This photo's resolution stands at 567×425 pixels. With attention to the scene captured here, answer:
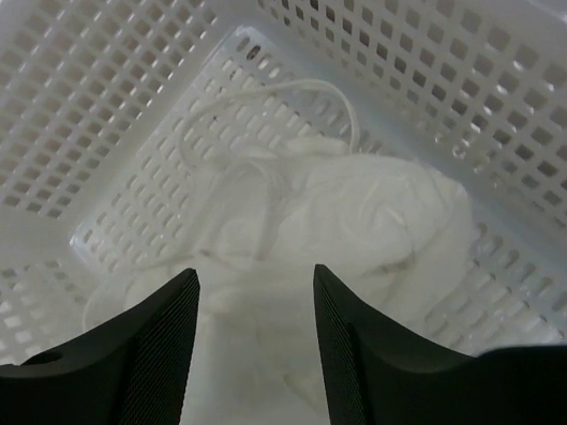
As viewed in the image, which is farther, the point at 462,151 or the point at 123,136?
the point at 123,136

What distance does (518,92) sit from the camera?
150mm

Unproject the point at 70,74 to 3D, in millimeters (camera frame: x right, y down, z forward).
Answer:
(-107, -69, 207)

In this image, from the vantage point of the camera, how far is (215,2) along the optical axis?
0.236 m

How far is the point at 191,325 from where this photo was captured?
0.440 ft

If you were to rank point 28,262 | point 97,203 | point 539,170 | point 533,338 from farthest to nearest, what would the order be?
point 97,203, point 28,262, point 533,338, point 539,170

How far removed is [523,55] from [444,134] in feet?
0.227

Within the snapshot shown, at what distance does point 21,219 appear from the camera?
0.768 ft

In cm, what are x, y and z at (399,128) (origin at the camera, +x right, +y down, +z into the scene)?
(6.1, -4.4, 22.6)

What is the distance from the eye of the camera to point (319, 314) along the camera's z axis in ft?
0.430

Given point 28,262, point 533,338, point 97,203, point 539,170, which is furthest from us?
point 97,203

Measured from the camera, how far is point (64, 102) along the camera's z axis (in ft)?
0.698

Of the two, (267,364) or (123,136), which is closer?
(267,364)

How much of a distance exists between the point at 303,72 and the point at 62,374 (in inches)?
8.63

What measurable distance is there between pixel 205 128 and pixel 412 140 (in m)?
0.123

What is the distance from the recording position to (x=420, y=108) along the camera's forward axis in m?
0.212

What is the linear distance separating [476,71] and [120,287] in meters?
0.215

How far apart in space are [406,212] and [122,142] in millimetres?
174

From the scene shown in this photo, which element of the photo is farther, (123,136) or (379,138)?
(123,136)

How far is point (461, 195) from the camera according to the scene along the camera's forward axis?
0.181 m

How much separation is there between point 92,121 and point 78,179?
1.55 inches

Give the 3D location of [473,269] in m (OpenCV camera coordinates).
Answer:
(0.095, 0.029, 0.214)

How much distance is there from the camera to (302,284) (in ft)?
0.622
